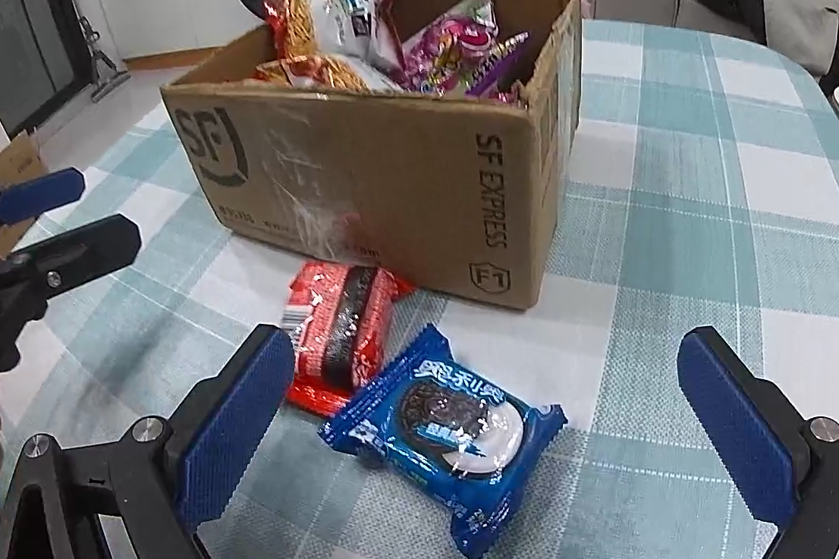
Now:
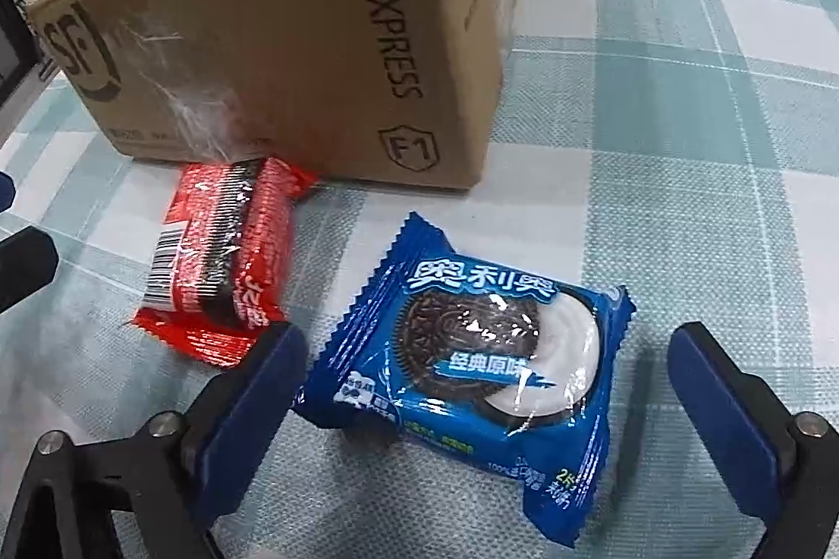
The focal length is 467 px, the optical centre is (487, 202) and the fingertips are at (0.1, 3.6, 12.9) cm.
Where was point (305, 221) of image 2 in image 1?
[398, 316]
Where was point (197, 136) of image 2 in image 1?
[311, 235]
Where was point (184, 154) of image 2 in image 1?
[294, 244]
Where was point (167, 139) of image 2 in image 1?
[278, 229]
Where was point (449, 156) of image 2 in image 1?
[517, 287]
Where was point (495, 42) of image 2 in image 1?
[556, 197]
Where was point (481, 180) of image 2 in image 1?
[536, 303]
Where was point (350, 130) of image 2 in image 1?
[446, 259]
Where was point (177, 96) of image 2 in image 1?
[302, 204]
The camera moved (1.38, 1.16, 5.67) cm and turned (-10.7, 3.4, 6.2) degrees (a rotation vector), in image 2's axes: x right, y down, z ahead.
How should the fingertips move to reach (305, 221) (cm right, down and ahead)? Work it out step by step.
Same point in image 1: (398, 316)
Lens distortion: too large to triangulate
Depth by eye ≈ 15.6 cm
Right of the camera ≈ -6.4 cm
Down from the camera ≈ 0.7 cm
Offset = (right, down, depth) − fingertips = (-6.4, 0.7, 15.6) − (0.1, 3.6, 12.9) = (-6.5, -2.9, 2.7) cm
Is that point where the fingertips would close? no
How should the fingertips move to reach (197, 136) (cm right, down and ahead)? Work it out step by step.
Same point in image 1: (311, 235)
Lens distortion: too large to triangulate
Depth by eye ≈ 15.4 cm
Right of the camera ≈ -11.2 cm
Down from the camera ≈ -2.6 cm
Offset = (right, down, depth) − fingertips = (-11.2, -2.6, 15.4) − (0.1, 3.6, 12.9) = (-11.3, -6.2, 2.5) cm
Is that point where the fingertips would close? no
